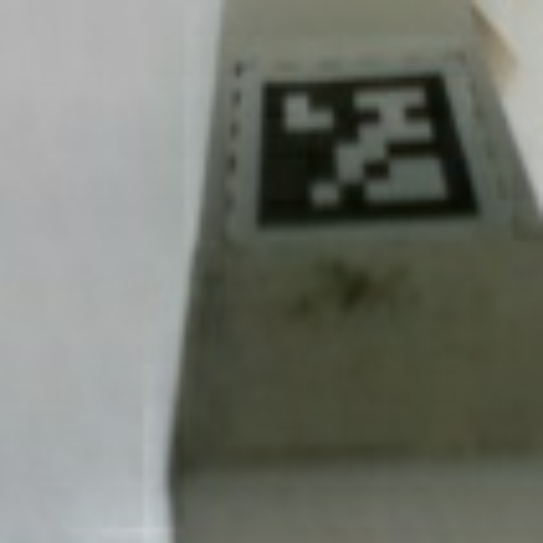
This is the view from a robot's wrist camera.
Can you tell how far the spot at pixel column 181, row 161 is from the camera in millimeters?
Around 144 mm.
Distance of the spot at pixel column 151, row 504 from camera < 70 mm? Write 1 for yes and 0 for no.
0
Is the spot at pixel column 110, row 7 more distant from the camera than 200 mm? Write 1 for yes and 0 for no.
0
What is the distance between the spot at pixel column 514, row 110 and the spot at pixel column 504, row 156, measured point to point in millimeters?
Around 45 mm.
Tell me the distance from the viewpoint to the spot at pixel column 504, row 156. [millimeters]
Around 77 mm.
